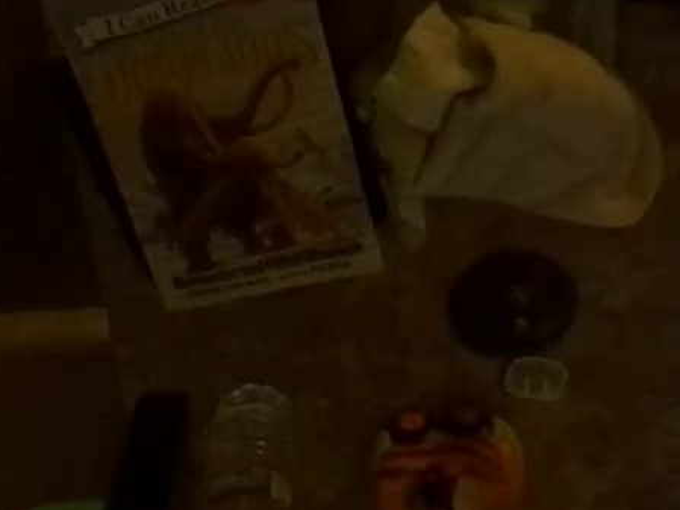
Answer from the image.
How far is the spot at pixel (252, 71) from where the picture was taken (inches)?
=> 26.3 in
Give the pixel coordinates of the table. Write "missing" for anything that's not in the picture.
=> (676, 336)
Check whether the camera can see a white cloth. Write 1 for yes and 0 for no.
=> 1
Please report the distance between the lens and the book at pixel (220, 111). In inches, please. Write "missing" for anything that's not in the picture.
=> 26.7 in
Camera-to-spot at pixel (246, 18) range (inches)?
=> 25.6 in
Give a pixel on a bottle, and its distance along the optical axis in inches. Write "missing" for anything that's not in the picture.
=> (252, 474), 29.6 in
